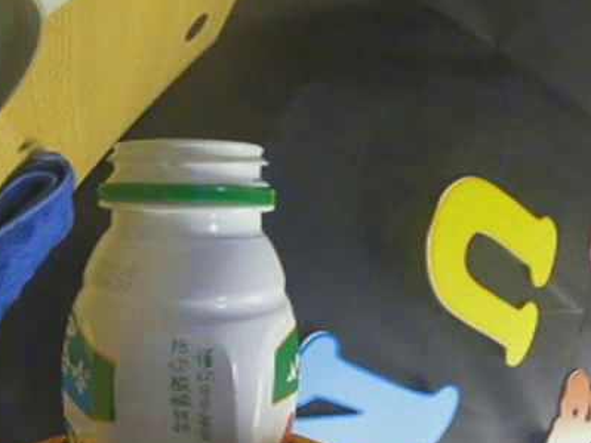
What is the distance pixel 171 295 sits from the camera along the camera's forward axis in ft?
0.308

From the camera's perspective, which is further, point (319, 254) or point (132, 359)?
point (319, 254)

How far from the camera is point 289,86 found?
716 millimetres

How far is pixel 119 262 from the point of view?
0.317ft

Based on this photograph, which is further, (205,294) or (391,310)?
(391,310)

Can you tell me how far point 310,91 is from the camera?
722mm

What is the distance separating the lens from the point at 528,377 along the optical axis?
0.682 metres

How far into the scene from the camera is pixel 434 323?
652 millimetres

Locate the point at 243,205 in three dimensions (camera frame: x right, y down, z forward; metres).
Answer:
(-0.011, -0.004, 0.104)

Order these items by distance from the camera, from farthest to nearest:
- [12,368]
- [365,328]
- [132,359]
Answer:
[365,328], [12,368], [132,359]

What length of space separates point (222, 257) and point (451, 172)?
2.337 ft

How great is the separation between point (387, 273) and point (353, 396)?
0.207m

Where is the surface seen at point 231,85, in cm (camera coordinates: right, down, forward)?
(-8.1, -23.0, 69.8)

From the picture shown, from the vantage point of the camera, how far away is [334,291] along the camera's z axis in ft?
2.095

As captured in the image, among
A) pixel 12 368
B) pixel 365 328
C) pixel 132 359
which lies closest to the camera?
pixel 132 359

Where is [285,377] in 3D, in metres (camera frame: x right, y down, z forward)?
(-0.001, 0.040, 0.108)

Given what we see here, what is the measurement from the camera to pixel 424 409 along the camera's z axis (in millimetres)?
585

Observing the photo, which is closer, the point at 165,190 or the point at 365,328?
the point at 165,190

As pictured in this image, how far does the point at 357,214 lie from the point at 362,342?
20.9 cm

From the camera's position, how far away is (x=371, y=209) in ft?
2.357

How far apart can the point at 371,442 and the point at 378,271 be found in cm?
26.0

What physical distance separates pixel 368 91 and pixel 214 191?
0.696 m

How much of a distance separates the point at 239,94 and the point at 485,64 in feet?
1.499
